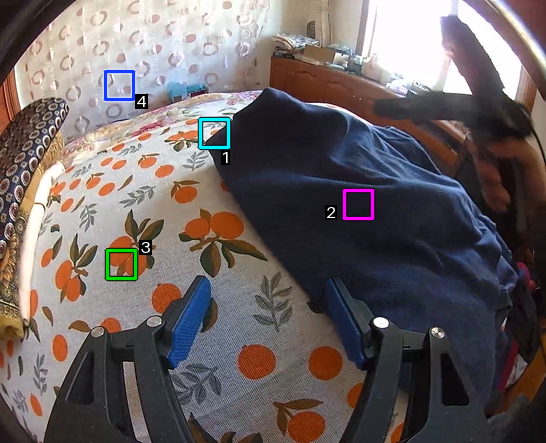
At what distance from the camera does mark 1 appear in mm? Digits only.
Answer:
239
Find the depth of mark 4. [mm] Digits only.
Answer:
1095
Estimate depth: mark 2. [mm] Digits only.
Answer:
127
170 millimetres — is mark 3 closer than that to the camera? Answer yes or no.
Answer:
Yes.
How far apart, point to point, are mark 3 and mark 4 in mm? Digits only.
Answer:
1921
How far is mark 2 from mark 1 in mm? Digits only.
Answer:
198
